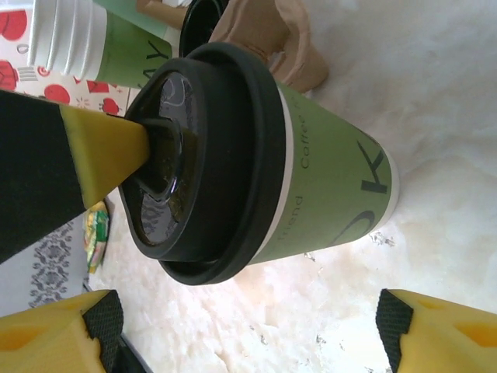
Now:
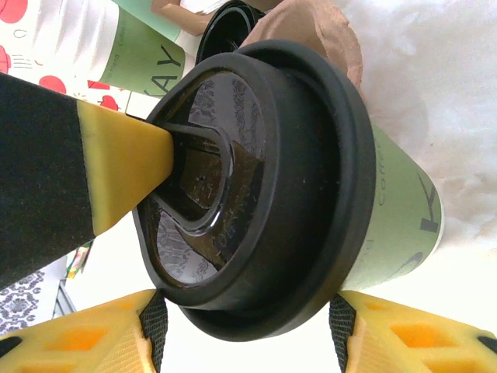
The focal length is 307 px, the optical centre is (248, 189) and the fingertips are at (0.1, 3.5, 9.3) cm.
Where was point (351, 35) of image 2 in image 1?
[301, 6]
